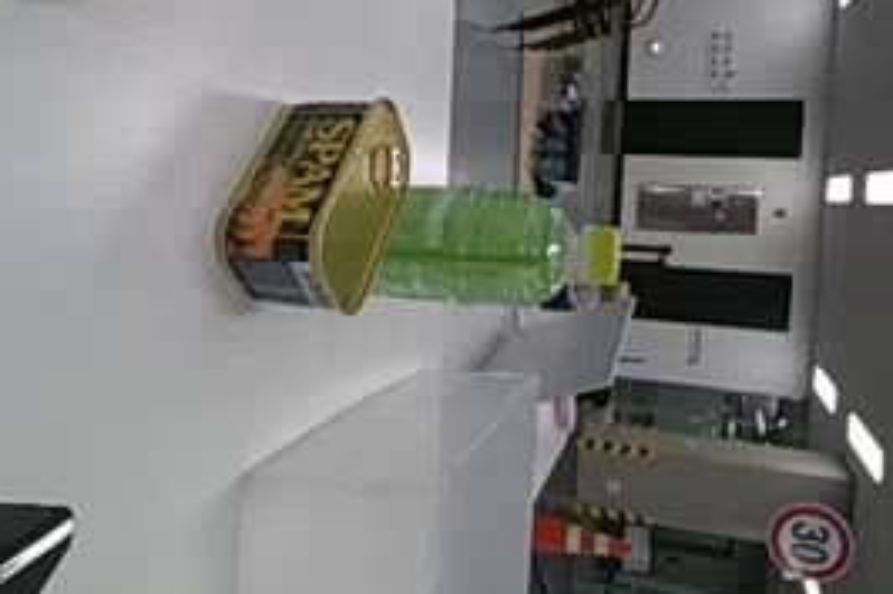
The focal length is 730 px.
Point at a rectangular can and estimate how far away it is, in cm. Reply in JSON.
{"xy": [307, 216], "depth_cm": 29.2}
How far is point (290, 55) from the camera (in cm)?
34.8
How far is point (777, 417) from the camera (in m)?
7.48
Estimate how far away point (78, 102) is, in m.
0.23
